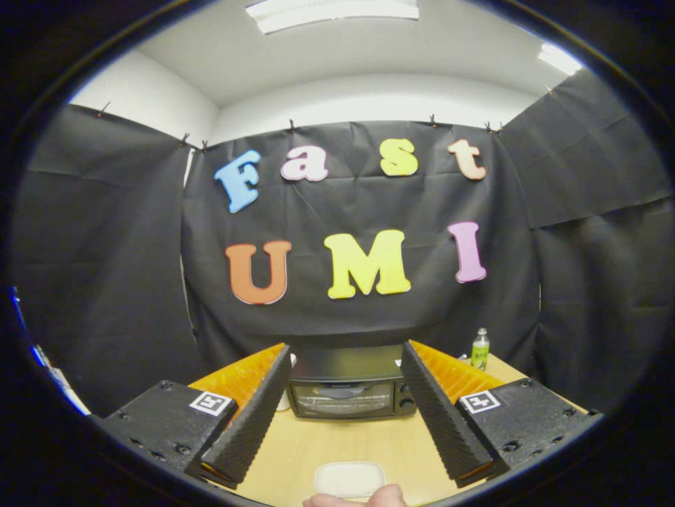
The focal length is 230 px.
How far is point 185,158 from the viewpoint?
106.1 cm

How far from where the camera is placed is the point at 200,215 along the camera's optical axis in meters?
1.050

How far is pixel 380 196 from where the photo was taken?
1042 mm

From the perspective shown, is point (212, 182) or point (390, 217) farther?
point (212, 182)

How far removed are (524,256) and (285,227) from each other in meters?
1.192

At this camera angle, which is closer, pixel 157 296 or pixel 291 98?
pixel 157 296

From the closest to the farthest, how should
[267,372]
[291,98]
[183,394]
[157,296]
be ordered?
[183,394] < [267,372] < [157,296] < [291,98]

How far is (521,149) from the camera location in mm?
883

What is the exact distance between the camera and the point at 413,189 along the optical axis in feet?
3.414

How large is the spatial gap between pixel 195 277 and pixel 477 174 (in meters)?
1.570

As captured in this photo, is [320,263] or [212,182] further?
[212,182]

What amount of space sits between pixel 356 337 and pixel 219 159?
53.47 inches

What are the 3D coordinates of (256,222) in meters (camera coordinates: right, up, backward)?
(-0.387, 0.174, -1.051)

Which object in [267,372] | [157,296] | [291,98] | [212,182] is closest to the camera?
[267,372]

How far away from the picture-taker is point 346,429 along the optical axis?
1.402 ft

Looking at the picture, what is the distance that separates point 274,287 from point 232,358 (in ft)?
1.545

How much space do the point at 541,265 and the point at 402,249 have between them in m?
0.768

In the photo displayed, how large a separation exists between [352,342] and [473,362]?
486 mm

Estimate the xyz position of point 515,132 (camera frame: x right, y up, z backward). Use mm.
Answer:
(1072, 880, -880)

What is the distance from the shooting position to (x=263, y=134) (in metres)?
1.177

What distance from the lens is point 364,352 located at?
24.69 inches

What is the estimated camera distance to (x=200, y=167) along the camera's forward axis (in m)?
1.144

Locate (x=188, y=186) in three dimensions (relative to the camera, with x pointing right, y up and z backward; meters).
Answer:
(-0.877, 0.454, -1.089)
